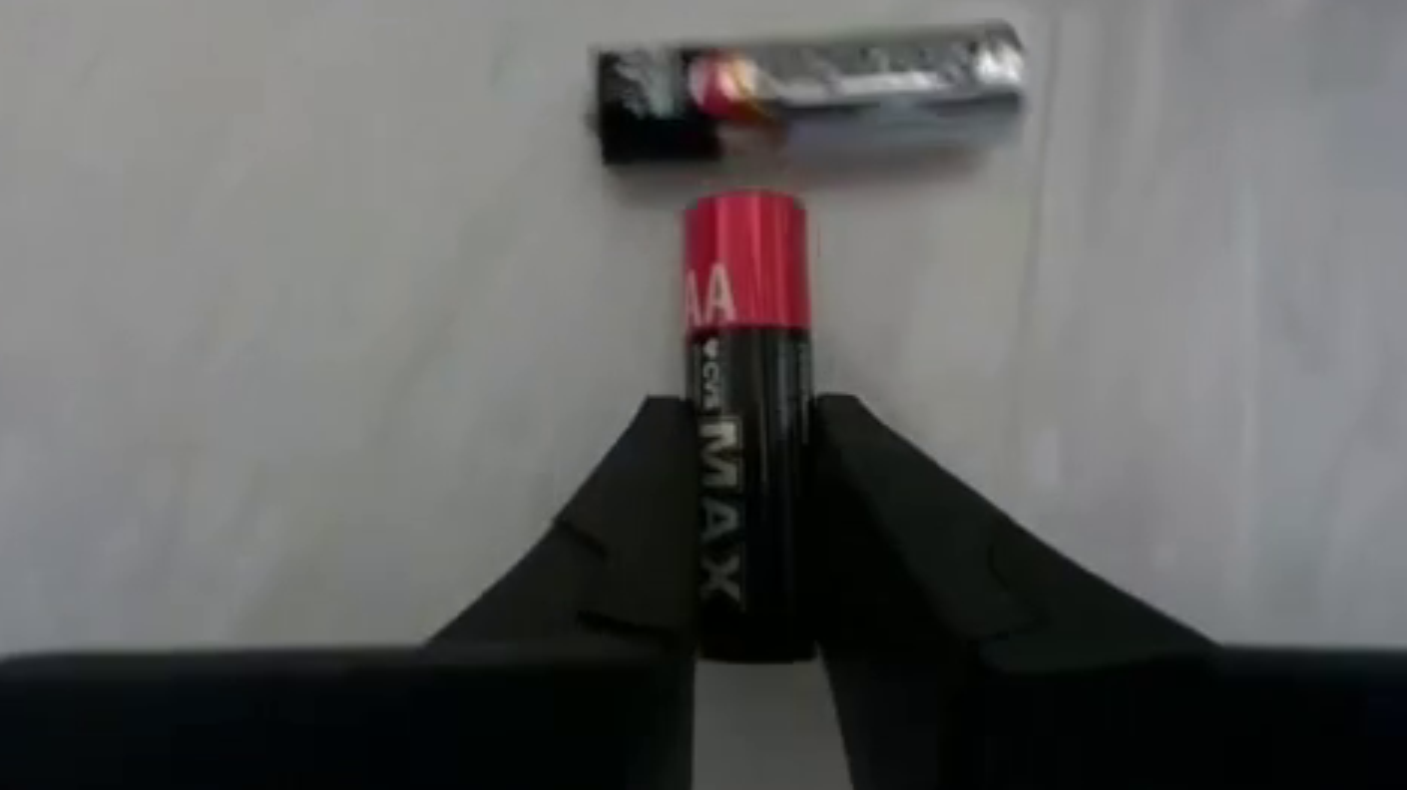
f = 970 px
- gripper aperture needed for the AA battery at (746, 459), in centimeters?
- 1.2cm
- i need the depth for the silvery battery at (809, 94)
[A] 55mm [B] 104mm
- B
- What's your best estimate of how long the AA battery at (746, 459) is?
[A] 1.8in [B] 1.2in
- A
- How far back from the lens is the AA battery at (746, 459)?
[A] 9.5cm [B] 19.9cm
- A
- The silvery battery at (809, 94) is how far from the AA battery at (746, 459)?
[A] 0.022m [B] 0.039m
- B
